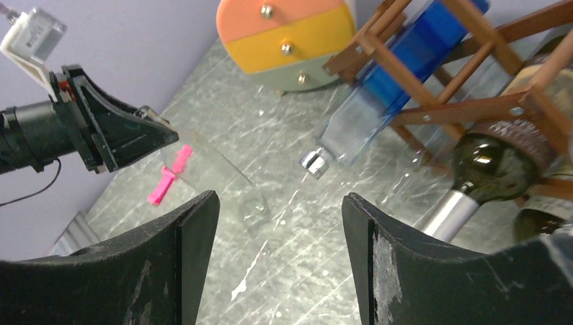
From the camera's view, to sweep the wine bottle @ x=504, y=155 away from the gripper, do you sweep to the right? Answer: yes
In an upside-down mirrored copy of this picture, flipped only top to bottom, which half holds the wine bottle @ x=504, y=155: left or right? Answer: right
